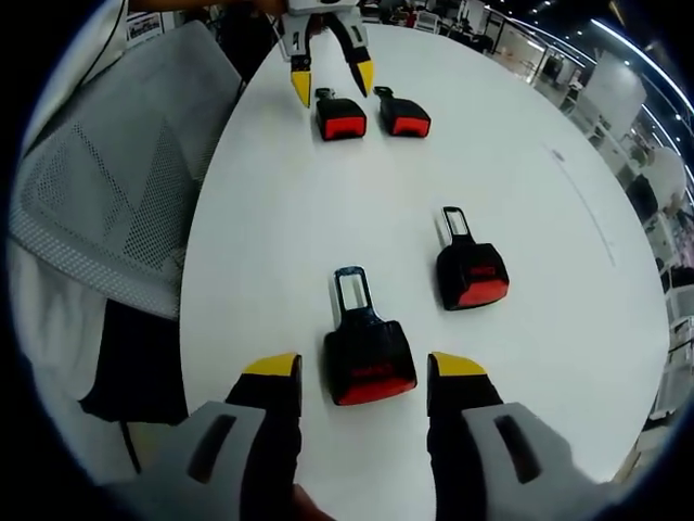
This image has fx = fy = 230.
distance camera to the spot at pixel (326, 203) - 20.5cm
camera range to the spot at pixel (236, 257) - 17.3cm
distance camera to the spot at pixel (414, 305) - 16.9cm
range the spot at pixel (326, 203) to the spot at pixel (488, 127) - 38.1cm
closest between the spot at pixel (316, 413) and the spot at pixel (488, 127) - The spot at pixel (316, 413)
farther object (the spot at pixel (245, 255) | the spot at pixel (275, 373)) - The spot at pixel (245, 255)
d(the spot at pixel (414, 305), the spot at pixel (275, 373)) - 11.7cm
est. distance the spot at pixel (236, 257) to the spot at pixel (316, 413) - 13.4cm
